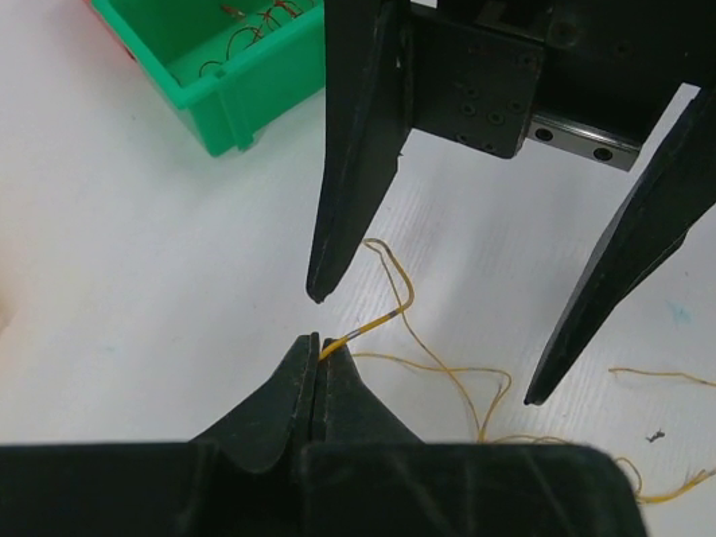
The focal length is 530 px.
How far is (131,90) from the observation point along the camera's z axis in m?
0.428

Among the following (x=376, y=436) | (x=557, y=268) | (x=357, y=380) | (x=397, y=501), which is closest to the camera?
(x=397, y=501)

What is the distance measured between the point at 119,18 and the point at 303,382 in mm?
347

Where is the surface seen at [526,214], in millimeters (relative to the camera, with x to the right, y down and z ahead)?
(121, -38, 382)

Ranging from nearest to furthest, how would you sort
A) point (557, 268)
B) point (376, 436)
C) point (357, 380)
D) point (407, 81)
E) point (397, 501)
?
point (397, 501) < point (376, 436) < point (357, 380) < point (407, 81) < point (557, 268)

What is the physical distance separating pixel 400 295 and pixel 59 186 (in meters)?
0.271

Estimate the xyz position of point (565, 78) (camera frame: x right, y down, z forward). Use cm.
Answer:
(6.2, -5.7, 16.1)

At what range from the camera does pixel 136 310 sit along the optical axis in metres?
0.358

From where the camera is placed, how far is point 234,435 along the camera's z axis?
7.8cm

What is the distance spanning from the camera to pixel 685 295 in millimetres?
359

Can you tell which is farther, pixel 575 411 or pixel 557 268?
pixel 557 268

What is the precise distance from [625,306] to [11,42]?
1.751 feet

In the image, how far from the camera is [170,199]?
0.390 meters

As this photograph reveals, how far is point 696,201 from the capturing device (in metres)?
0.117

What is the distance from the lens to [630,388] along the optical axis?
1.102 ft

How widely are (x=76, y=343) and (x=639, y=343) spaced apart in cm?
37.7

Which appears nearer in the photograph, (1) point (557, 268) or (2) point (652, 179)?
(2) point (652, 179)

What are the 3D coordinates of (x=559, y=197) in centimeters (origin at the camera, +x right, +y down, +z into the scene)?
(14.6, -5.1, 38.7)

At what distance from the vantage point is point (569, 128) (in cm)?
17.0

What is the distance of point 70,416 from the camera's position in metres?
0.331

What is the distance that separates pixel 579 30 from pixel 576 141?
4.6 centimetres

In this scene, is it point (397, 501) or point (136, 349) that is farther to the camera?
point (136, 349)

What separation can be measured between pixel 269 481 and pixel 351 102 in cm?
11.3
